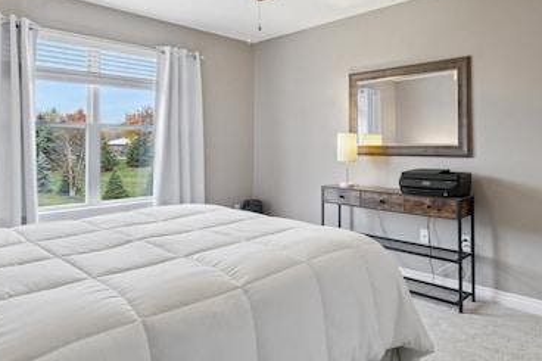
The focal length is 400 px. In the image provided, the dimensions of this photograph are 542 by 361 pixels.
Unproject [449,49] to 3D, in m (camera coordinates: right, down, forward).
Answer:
(1.49, -1.11, 3.26)

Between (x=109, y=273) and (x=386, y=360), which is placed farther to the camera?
(x=386, y=360)

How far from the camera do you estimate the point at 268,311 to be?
53.2 inches

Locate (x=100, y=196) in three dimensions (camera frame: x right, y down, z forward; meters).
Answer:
(-1.62, 0.13, 3.80)

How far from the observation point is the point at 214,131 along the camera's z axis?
4.56 meters

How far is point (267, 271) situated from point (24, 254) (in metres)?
0.97

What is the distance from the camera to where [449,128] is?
3.33m

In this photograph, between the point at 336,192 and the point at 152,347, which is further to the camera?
the point at 336,192

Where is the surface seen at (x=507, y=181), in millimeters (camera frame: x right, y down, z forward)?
(1777, -9, 3079)

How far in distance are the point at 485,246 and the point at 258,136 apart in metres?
2.70

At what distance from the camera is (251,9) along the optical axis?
143 inches

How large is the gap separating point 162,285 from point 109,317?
0.21m

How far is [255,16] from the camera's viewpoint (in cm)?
387

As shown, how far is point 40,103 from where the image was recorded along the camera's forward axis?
3.35 m

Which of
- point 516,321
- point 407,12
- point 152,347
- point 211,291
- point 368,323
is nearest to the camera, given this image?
point 152,347

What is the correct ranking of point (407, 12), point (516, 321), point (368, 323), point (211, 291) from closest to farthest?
point (211, 291) → point (368, 323) → point (516, 321) → point (407, 12)

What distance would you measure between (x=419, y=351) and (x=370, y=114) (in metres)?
2.42

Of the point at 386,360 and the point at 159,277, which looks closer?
the point at 159,277

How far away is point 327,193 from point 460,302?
54.3 inches

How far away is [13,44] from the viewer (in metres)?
2.98

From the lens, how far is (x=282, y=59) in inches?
180

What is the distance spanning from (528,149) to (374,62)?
1486 millimetres

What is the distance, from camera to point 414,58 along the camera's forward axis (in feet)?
11.4
